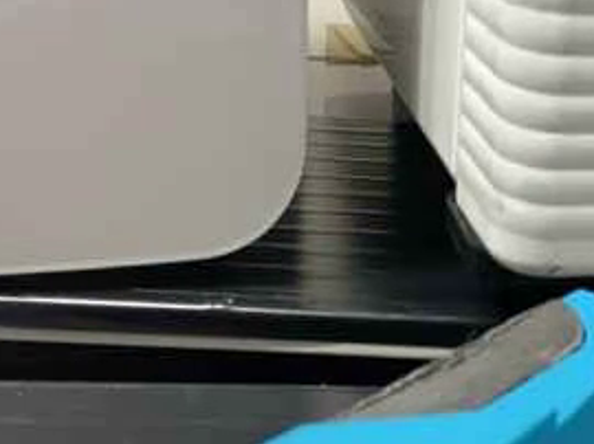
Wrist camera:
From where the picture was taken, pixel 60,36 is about 26.8 cm away.
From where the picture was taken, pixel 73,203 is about 29.1 cm away.
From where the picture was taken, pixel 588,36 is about 21.4 cm away.
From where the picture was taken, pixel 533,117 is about 22.5 cm away.
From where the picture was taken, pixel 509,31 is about 22.2 cm away.
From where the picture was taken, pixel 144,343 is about 30.1 cm away.
